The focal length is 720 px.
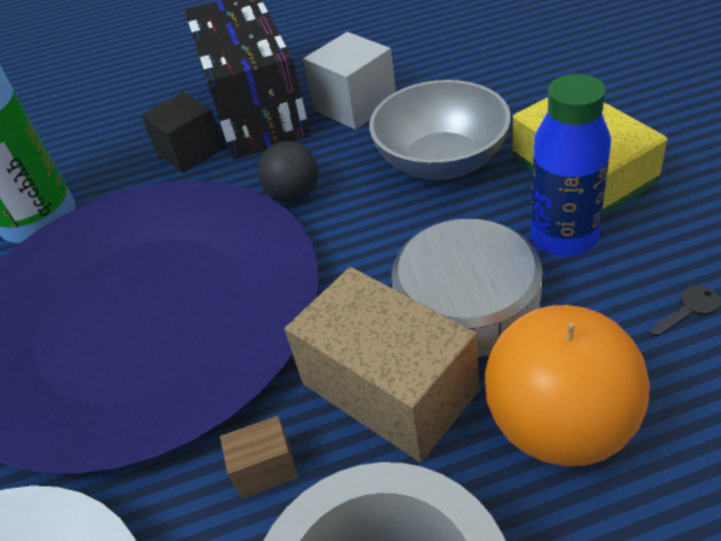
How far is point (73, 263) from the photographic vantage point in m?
0.496

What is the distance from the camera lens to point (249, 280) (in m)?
0.464

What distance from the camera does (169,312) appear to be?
1.497ft

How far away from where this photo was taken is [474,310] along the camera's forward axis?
38.3cm

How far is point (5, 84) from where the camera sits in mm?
472

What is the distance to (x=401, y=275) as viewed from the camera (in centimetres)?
40.8

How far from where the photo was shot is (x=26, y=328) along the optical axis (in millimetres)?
461

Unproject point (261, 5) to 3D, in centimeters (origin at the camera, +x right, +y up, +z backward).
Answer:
(-8.1, 21.7, -58.6)

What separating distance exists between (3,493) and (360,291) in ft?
0.656

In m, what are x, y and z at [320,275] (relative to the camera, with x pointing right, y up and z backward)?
(-0.025, -0.003, -0.466)

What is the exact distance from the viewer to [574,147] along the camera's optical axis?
391 millimetres

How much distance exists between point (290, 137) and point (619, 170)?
0.252 m

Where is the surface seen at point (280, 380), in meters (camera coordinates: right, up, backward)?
(-0.045, -0.062, -0.413)

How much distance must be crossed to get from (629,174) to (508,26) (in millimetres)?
259

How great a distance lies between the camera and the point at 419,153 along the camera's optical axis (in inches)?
21.00
